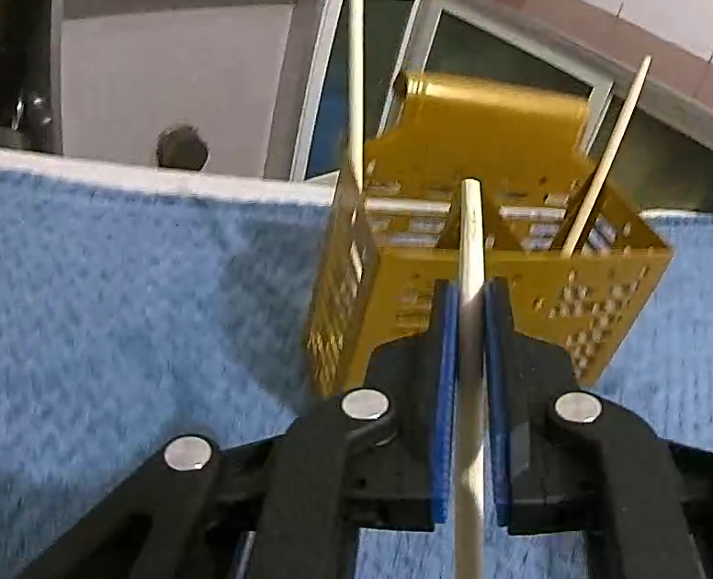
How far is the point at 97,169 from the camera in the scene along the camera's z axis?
0.402 meters

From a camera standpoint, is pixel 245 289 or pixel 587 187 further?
pixel 245 289

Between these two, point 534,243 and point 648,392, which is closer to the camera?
point 534,243

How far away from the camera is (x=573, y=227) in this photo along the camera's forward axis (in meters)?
0.288

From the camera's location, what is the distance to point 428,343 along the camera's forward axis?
0.102 meters

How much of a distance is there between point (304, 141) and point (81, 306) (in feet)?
3.709

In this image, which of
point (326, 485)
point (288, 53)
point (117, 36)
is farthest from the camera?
point (288, 53)

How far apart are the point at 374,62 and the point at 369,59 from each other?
0.065ft

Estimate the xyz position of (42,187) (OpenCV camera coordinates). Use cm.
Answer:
(-23.2, -5.9, 36.5)

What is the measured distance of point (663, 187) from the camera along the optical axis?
3.460 feet

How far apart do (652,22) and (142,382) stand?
1.663m

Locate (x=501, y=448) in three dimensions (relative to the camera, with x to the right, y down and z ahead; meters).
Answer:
(0.020, 0.024, 0.080)

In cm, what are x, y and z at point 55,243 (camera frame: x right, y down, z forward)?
(-19.7, -1.9, 33.4)

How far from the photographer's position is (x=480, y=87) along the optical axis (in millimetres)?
251

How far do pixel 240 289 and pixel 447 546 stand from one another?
19.2 centimetres

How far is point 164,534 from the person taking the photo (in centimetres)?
6.5

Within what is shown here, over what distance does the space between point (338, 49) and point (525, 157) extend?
3.555 feet

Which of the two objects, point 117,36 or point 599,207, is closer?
point 599,207

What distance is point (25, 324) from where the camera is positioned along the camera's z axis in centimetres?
28.4

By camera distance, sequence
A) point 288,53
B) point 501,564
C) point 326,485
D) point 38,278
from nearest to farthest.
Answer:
point 326,485
point 501,564
point 38,278
point 288,53

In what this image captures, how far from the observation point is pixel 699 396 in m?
0.349

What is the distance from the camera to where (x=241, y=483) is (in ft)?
0.260

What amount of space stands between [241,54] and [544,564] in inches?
45.29
